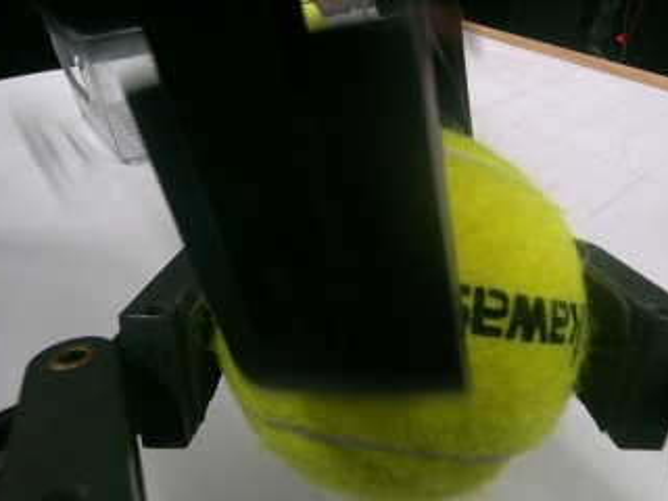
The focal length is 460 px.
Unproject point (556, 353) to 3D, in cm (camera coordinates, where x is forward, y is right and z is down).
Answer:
(5.6, 2.8, 1.3)

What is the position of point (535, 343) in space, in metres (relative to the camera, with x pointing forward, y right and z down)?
(0.054, 0.024, 0.011)

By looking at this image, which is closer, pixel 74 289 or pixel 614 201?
pixel 74 289

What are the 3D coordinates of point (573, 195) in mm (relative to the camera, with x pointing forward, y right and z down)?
(246, 133, -31)

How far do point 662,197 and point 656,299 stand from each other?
9.00 inches

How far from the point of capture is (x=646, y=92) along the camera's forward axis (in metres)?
0.356

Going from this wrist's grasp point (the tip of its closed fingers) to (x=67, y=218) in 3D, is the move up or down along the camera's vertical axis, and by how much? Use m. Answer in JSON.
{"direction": "up", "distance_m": 0.023}

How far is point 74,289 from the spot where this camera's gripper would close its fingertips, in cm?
15.0

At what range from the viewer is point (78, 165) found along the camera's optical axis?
0.901ft

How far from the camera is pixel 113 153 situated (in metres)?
0.285

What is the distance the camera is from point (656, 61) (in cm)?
142.8

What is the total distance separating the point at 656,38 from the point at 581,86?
1.451 metres

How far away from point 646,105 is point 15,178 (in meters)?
0.433

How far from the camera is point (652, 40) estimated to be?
1.428 metres

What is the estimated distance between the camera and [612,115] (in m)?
0.325

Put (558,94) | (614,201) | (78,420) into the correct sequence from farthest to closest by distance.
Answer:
(558,94) > (614,201) > (78,420)

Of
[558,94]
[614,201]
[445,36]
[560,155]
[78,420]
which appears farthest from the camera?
[558,94]

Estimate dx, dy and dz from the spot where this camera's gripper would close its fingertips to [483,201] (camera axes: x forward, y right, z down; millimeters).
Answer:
(-59, 5, -12)

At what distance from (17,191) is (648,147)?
383 millimetres

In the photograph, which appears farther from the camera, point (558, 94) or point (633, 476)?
point (558, 94)

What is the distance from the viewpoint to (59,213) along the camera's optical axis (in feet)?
0.779

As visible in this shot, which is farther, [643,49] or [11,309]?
[643,49]

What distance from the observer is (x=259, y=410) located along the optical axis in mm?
61

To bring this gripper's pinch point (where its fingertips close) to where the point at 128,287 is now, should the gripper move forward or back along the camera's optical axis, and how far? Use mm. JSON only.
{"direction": "forward", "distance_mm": 85}

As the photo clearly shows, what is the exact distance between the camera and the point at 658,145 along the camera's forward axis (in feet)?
0.949

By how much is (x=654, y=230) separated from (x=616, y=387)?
0.200m
